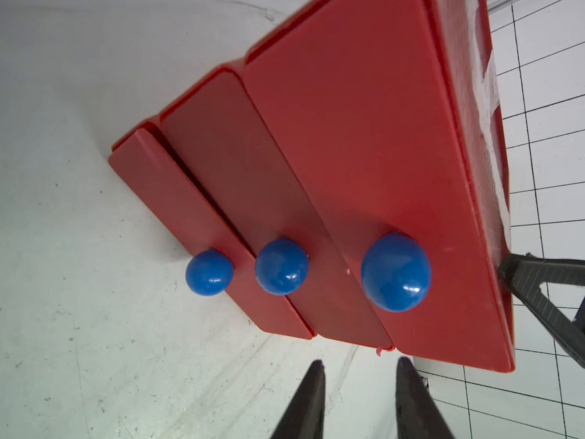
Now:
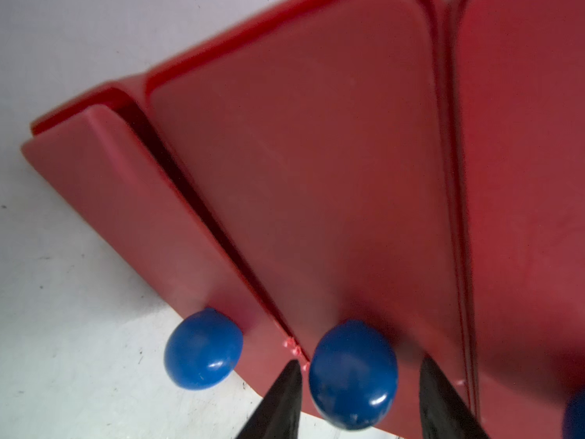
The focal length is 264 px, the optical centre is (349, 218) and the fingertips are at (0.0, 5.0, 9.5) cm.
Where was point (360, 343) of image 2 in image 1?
[280, 245]
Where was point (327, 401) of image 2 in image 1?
[262, 278]
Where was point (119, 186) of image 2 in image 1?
[153, 171]
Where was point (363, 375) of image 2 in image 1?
[282, 262]
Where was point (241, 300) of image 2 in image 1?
[229, 241]
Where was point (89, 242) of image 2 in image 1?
[143, 212]
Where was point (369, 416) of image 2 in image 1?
[288, 284]
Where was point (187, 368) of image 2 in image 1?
[198, 282]
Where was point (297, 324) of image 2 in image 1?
[257, 249]
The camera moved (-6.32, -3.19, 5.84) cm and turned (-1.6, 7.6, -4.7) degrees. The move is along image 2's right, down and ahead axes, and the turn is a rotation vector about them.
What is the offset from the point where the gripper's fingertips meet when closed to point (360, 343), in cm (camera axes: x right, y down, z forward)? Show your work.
Match in image 1: (280, 245)
Lens distortion: small
Corrected for the turn = (280, 245) rotated by (1.6, -7.6, 4.7) degrees = (239, 231)
Shift in x = 239 - 360 = -121 px
Pixels from centre = 239 - 349 = -110 px
Depth = (focal length * move right - pixels from centre * move ahead) / shift = (264 * (-6.32) - (-110) * 5.84) / (-121) = (-1668.48 - (-642.4)) / (-121) = -1026.08 / (-121) = 8.5 cm
Right of the camera ~ 0.4 cm
Down from the camera ~ 3.8 cm
From the fingertips = (right, down, depth) - fingertips = (0.4, 3.8, 8.5) - (0.0, 5.0, 9.5) = (0.4, -1.2, -1.0) cm
Between the fingers? maybe
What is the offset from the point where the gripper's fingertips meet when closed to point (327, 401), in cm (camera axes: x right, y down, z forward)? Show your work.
Match in image 1: (262, 278)
Lens distortion: small
Corrected for the turn = (262, 278) rotated by (1.6, -7.6, 4.7) degrees = (217, 264)
Shift in y = 264 - 401 = -137 px
Pixels from centre = 264 - 218 = 46 px
Depth = (focal length * move down - pixels from centre * move ahead) / shift = (264 * (-3.19) - 46 * 5.84) / (-137) = (-842.16 - 268.64) / (-137) = -1110.8 / (-137) = 8.1 cm
Right of the camera ~ -0.7 cm
Down from the camera ~ 5.3 cm
From the fingertips = (right, down, depth) - fingertips = (-0.7, 5.3, 8.1) - (0.0, 5.0, 9.5) = (-0.7, 0.3, -1.4) cm
Between the fingers? yes
